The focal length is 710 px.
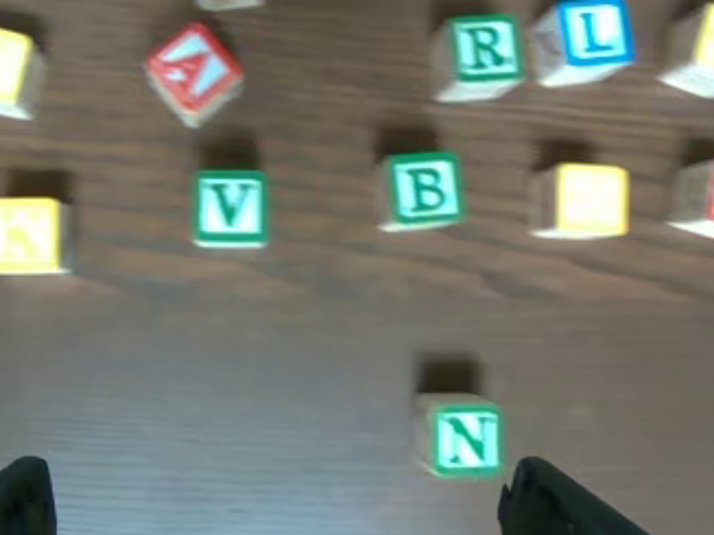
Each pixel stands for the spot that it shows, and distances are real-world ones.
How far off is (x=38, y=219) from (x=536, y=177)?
22.5 centimetres

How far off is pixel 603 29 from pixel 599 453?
0.195 metres

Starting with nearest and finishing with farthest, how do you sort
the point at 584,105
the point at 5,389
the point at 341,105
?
the point at 5,389 → the point at 341,105 → the point at 584,105

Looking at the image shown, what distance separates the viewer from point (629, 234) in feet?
1.177

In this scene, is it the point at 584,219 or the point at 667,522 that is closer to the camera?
the point at 584,219

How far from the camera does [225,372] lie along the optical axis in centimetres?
31.8

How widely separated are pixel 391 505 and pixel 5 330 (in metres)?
0.191

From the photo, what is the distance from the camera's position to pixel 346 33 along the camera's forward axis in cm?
33.4

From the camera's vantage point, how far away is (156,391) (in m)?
0.311

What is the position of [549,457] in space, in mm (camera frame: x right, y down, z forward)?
(88, 89, 347)

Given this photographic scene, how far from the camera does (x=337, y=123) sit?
1.089 ft

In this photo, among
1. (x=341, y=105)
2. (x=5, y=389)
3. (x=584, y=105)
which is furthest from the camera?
(x=584, y=105)

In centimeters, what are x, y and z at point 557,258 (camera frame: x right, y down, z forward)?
(9.4, -0.4, 35.1)

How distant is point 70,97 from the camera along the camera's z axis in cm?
30.8

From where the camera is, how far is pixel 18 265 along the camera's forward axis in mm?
274

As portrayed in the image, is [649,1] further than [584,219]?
Yes

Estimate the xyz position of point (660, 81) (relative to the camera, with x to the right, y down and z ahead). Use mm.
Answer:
(148, -92, 365)

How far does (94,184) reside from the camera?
309 millimetres

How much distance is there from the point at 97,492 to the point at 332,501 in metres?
0.106

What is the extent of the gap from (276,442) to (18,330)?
4.94 inches

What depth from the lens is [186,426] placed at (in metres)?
0.314

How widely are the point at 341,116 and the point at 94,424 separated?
7.07 inches
